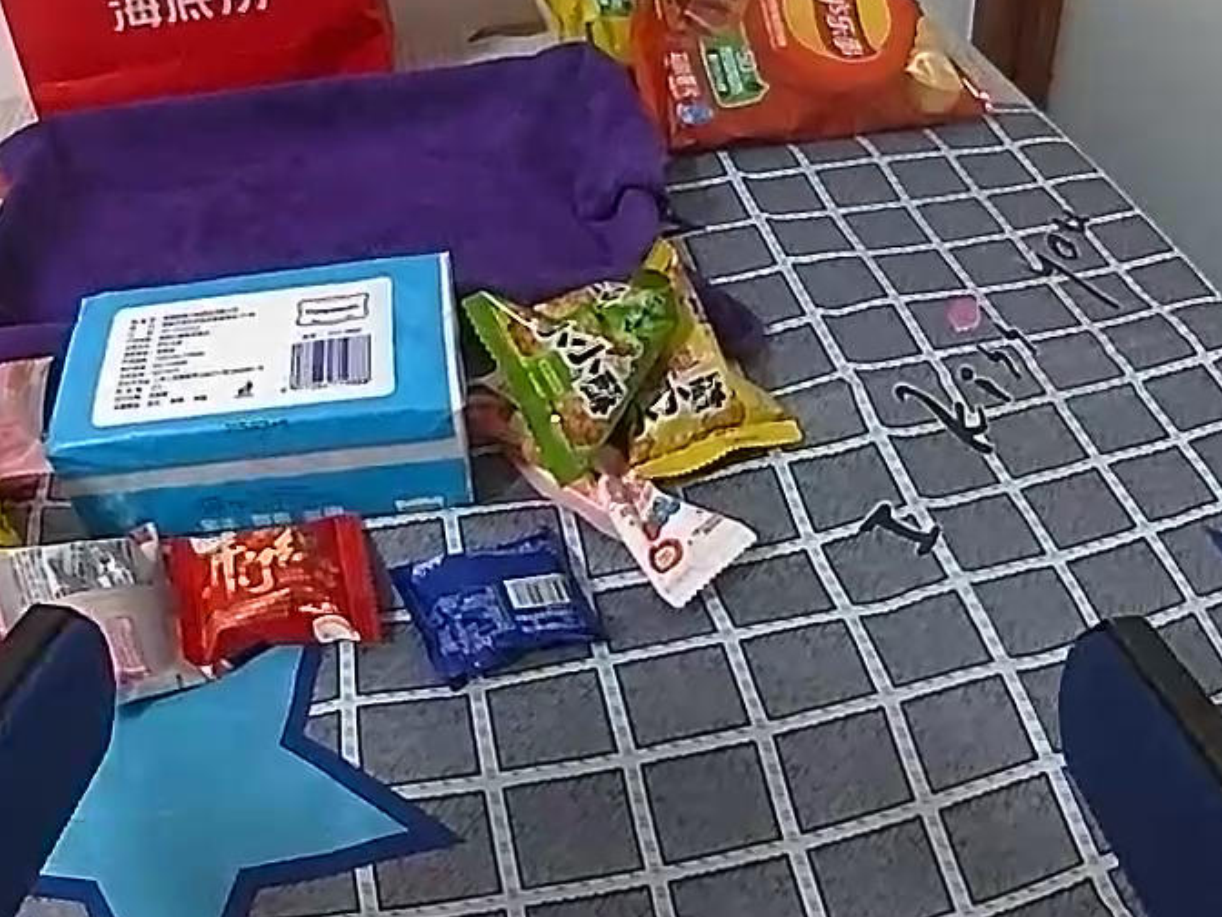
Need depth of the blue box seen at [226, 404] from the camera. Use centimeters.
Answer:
38.2cm from the camera.
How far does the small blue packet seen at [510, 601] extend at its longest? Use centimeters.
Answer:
I make the small blue packet seen at [510, 601] about 5.8cm.
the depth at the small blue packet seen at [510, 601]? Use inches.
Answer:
It's 14.4in away.
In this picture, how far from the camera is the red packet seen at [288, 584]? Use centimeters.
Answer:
Looks like 36.3cm.
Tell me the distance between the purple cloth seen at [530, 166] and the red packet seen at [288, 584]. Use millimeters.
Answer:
Close to 289mm.
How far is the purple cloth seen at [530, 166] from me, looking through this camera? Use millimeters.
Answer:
588mm.
